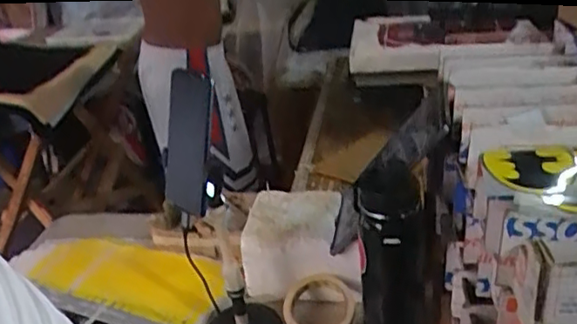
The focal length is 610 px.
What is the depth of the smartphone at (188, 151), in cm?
71.8
